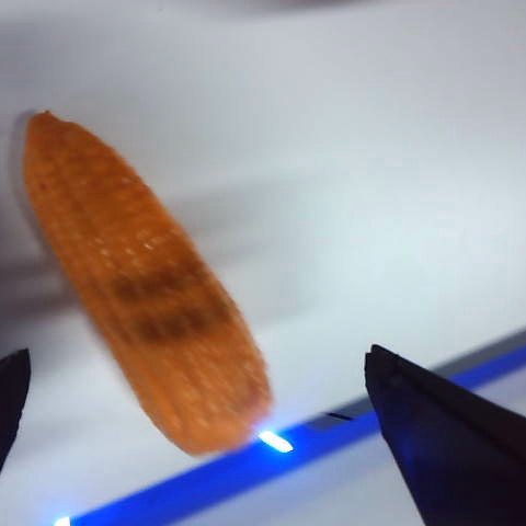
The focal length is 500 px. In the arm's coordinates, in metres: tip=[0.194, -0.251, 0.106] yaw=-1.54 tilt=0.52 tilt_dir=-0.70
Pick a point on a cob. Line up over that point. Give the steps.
Cob: pixel (143, 312)
Where the gripper would land: (169, 349)
Error right in the image: about -0.008 m
Error up in the image: about 0.011 m
Image right, in the arm's axes = (cos(yaw), sin(yaw)) = (cos(-1.54), sin(-1.54)) = (0.031, -1.000)
Image up, in the arm's axes = (-sin(yaw), cos(yaw)) = (1.000, 0.031)
Move = error right * image right + error up * image up = -0.008 * (0.031, -1.000) + 0.011 * (1.000, 0.031) = (0.011, 0.008) m
New position = tip + move = (0.194, -0.251) + (0.011, 0.008) = (0.205, -0.243) m
Distance to move = sqrt(0.011^2 + 0.008^2) = 0.014 m
Already lined up (within 0.02 m)? 0.014 < 0.02, so yes
